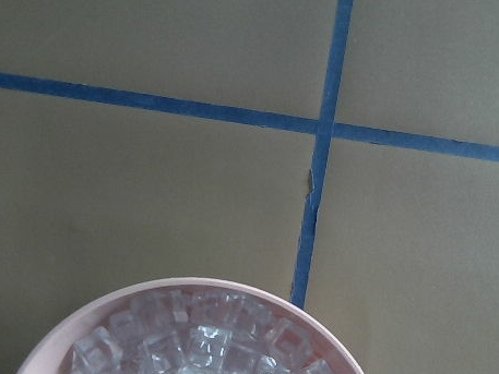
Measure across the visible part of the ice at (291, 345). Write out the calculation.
Actual size ≈ 2.9 cm
Endpoints: (271, 330), (308, 358)
Size in pixels = √((308 − 271)² + (358 − 330)²) = 46 px
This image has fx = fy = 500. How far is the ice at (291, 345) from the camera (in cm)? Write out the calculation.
Depth = focal length × actual size / size in pixels = 500 × 2.9 / 46 = 31.5 cm
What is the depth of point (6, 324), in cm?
34.8
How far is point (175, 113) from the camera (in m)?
0.340
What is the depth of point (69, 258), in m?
0.346
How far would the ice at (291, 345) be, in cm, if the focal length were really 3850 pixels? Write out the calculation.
Depth = focal length × actual size / size in pixels = 3850 × 2.9 / 46 = 242.7 cm
